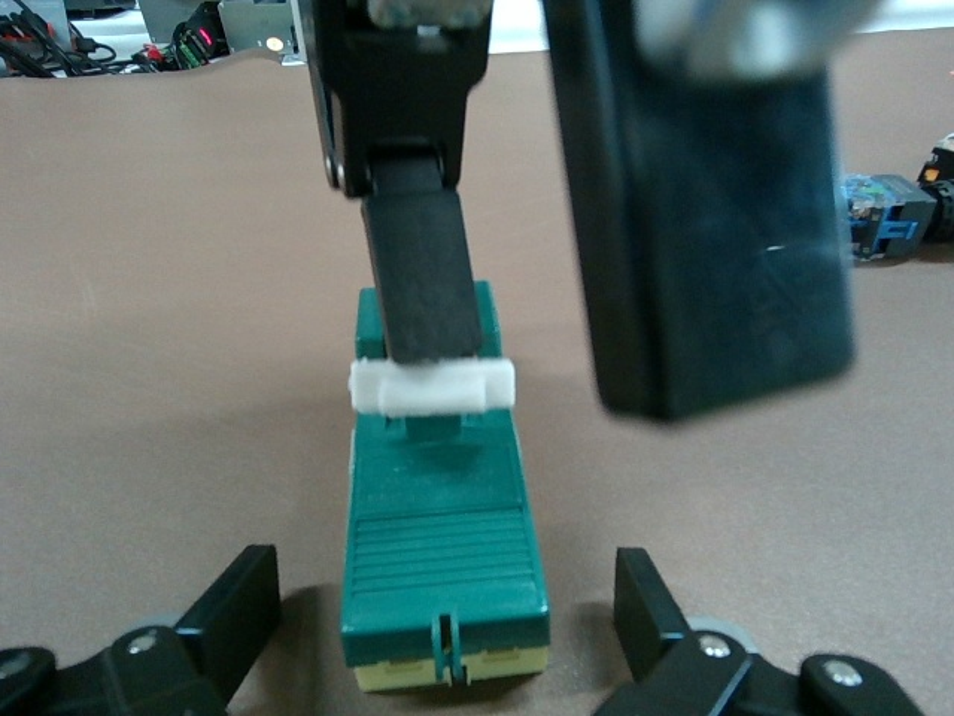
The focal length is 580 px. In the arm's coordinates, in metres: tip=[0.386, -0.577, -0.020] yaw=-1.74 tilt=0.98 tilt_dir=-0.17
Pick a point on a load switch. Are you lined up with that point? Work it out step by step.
Load switch: pixel (440, 516)
Spot straight below the gripper: (445, 583)
Offset right in the image ≈ 0.001 m
Offset up in the image ≈ -0.007 m, ignoring height (the point only appears above the landing spot because of the viewpoint)
Image right, in the arm's axes = (cos(yaw), sin(yaw)) = (cos(-1.74), sin(-1.74)) = (-0.168, -0.986)
Image up, in the arm's axes = (-sin(yaw), cos(yaw)) = (0.986, -0.168)
Move = offset right × image right + offset up × image up = 0.001 × (-0.168, -0.986) + (-0.007) × (0.986, -0.168) = (-0.007, 0.000) m
Target = tip + move = (0.386, -0.577) + (-0.007, 0.000) = (0.379, -0.577) m
Distance to move = √((-0.007)² + 0.000²) = 0.007 m
Lined up (within 0.02 m)? 0.007 < 0.02, so yes
